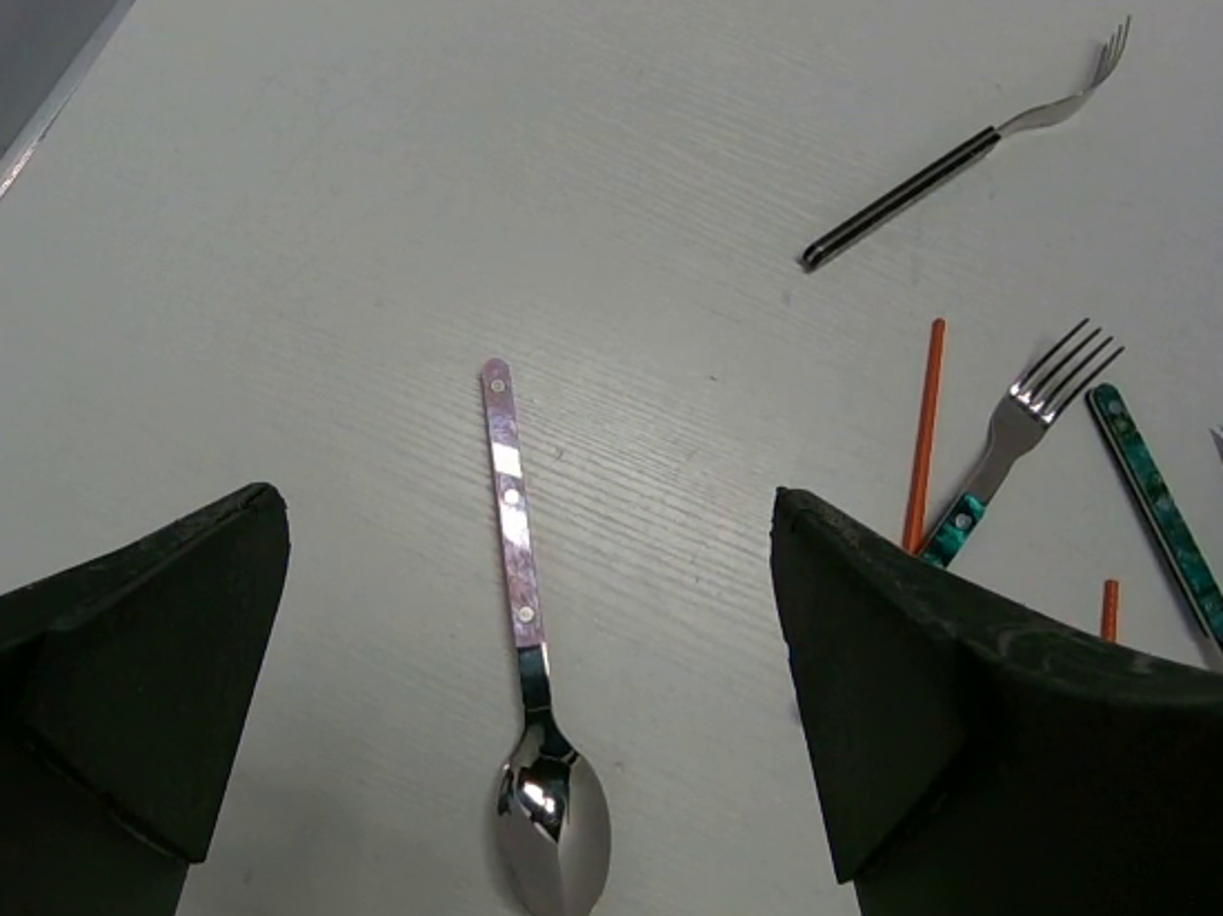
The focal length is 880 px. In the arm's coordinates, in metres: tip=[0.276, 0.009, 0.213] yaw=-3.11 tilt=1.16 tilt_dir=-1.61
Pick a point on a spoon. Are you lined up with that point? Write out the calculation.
Spoon: at (552, 808)
Spot straight below the gripper: (470, 584)
Offset right in the image: about 0.030 m
Offset up in the image: about -0.078 m
Image right, in the arm's axes = (cos(yaw), sin(yaw)) = (cos(-3.11), sin(-3.11)) = (-1.000, -0.032)
Image up, in the arm's axes = (-sin(yaw), cos(yaw)) = (0.032, -1.000)
Move = offset right * image right + offset up * image up = 0.030 * (-1.000, -0.032) + (-0.078) * (0.032, -1.000) = (-0.032, 0.077) m
Target = tip + move = (0.276, 0.009) + (-0.032, 0.077) = (0.244, 0.086) m
Length of the move = sqrt((-0.032)^2 + 0.077^2) = 0.083 m
Lined up (within 0.02 m)? 0.083 >= 0.02, so no
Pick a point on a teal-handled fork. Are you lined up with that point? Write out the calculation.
Teal-handled fork: at (1035, 399)
Spot straight below the gripper: (470, 584)
Offset right in the image: about 0.248 m
Offset up in the image: about 0.083 m
Image right, in the arm's axes = (cos(yaw), sin(yaw)) = (cos(-3.11), sin(-3.11)) = (-1.000, -0.032)
Image up, in the arm's axes = (-sin(yaw), cos(yaw)) = (0.032, -1.000)
Move = offset right * image right + offset up * image up = 0.248 * (-1.000, -0.032) + 0.083 * (0.032, -1.000) = (-0.245, -0.091) m
Target = tip + move = (0.276, 0.009) + (-0.245, -0.091) = (0.031, -0.082) m
Length of the move = sqrt((-0.245)^2 + (-0.091)^2) = 0.261 m
Lined up (within 0.02 m)? 0.261 >= 0.02, so no
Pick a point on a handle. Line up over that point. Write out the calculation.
Handle: at (828, 247)
Spot straight below the gripper: (470, 584)
Offset right in the image: about 0.154 m
Offset up in the image: about 0.147 m
Image right, in the arm's axes = (cos(yaw), sin(yaw)) = (cos(-3.11), sin(-3.11)) = (-1.000, -0.032)
Image up, in the arm's axes = (-sin(yaw), cos(yaw)) = (0.032, -1.000)
Move = offset right * image right + offset up * image up = 0.154 * (-1.000, -0.032) + 0.147 * (0.032, -1.000) = (-0.149, -0.152) m
Target = tip + move = (0.276, 0.009) + (-0.149, -0.152) = (0.127, -0.143) m
Length of the move = sqrt((-0.149)^2 + (-0.152)^2) = 0.213 m
Lined up already (within 0.02 m)? 0.213 >= 0.02, so no
